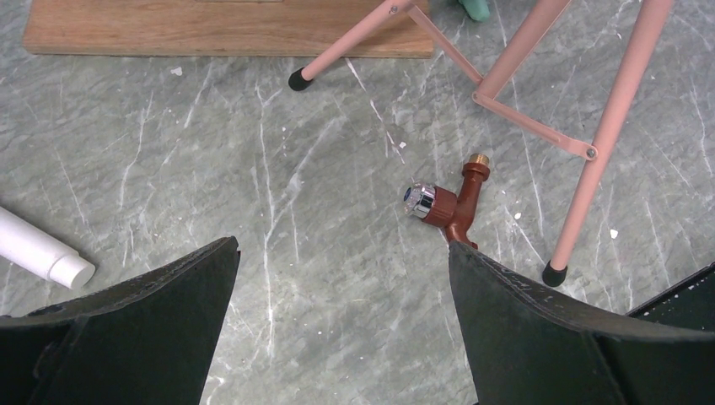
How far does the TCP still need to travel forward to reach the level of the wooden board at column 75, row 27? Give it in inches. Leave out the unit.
12.2
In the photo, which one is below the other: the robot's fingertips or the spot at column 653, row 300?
the spot at column 653, row 300
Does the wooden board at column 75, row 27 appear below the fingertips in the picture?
no
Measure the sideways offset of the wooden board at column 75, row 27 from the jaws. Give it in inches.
left 11.8
